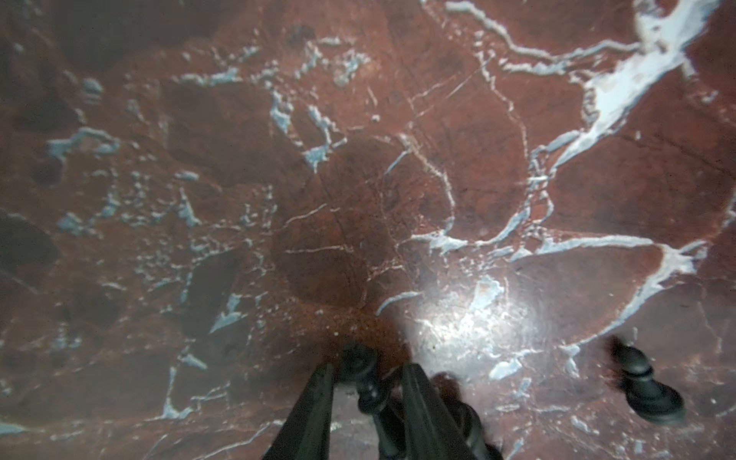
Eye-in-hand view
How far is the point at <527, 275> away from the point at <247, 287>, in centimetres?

10.0 cm

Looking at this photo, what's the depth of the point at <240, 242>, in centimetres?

8.7 cm

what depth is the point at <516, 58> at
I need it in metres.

0.081 m

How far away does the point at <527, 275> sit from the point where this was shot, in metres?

0.094 m

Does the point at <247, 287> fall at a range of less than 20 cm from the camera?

yes

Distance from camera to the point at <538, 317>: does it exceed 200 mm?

no

